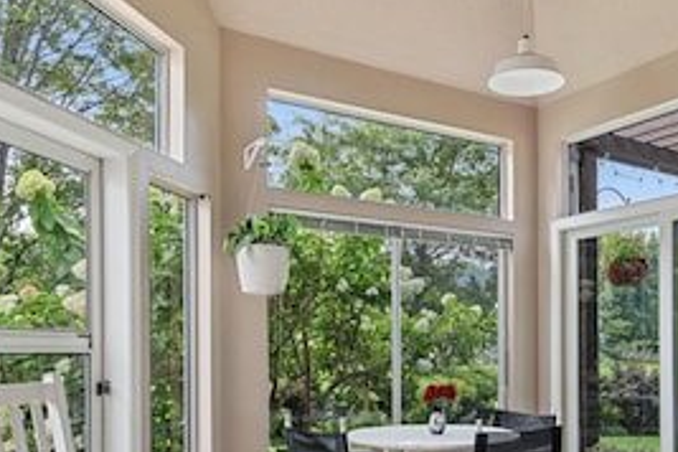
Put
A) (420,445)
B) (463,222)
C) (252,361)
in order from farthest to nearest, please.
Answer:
(463,222) → (252,361) → (420,445)

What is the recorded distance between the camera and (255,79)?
459 centimetres

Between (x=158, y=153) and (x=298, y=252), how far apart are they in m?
1.06

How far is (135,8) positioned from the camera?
3.79 meters

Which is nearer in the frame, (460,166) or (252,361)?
(252,361)

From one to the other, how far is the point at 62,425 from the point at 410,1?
10.6ft

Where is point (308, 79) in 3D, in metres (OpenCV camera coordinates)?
(-0.14, -0.82, 4.73)

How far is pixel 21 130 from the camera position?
10.8 feet

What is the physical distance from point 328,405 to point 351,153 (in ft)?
5.12

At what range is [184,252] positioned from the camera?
4.26 m

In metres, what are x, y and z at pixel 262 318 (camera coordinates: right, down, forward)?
(-0.41, 0.54, 4.41)

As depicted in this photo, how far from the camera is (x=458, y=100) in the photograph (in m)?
5.25

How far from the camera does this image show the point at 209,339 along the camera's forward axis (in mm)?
4177

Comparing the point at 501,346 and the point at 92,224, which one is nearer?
the point at 92,224

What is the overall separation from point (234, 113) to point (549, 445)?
250 centimetres

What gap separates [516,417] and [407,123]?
2.04 meters

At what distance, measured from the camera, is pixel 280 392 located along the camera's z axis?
4456 mm

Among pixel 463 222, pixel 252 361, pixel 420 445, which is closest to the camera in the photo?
pixel 420 445

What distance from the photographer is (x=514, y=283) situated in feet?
17.3

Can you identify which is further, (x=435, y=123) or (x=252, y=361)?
(x=435, y=123)

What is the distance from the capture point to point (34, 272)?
10.9 ft

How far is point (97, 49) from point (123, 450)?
176 centimetres

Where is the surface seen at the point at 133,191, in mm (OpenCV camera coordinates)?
(-897, -127, 3688)
